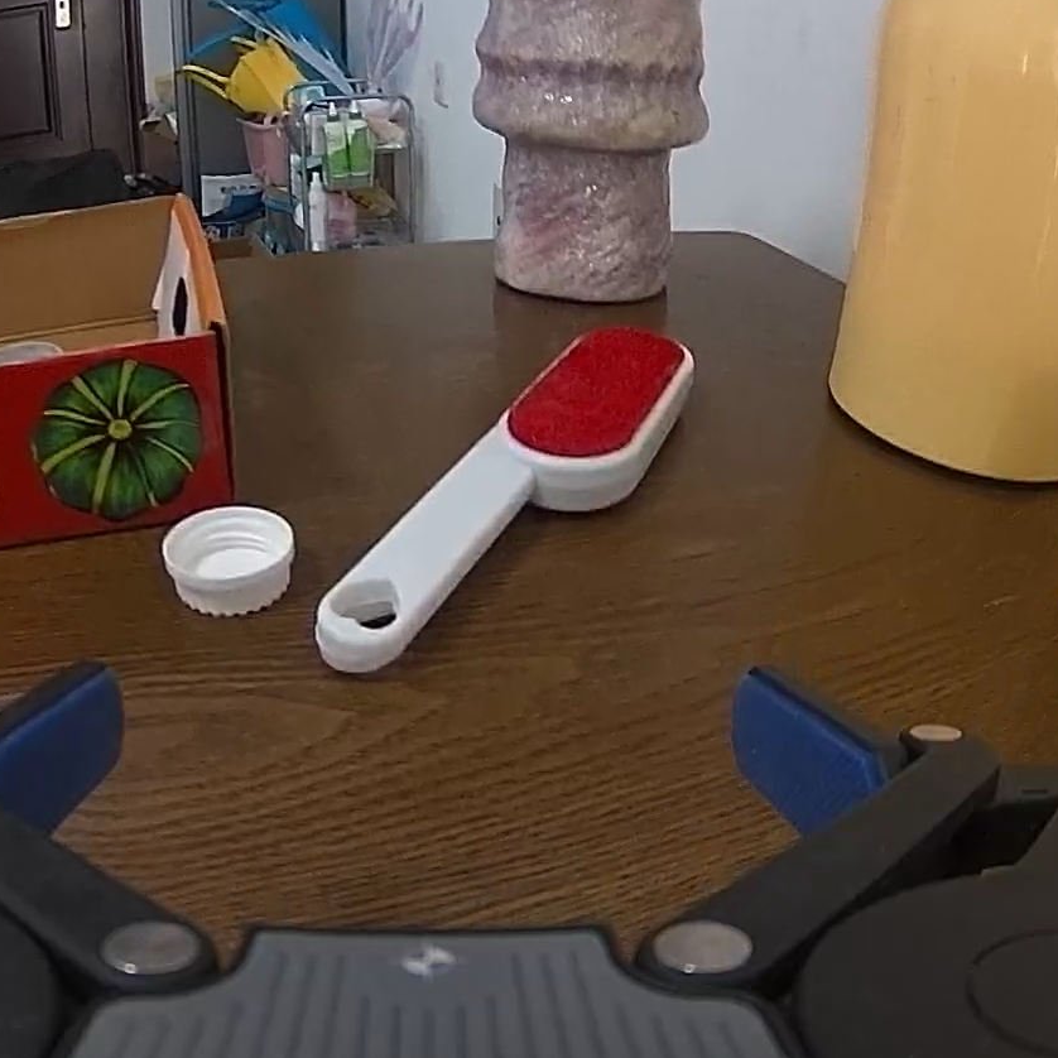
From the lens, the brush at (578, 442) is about 33.0 cm away.
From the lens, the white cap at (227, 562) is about 28.6 cm away.
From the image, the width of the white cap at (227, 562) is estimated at 4.1 cm.
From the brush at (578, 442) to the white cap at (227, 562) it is 12.9 cm.
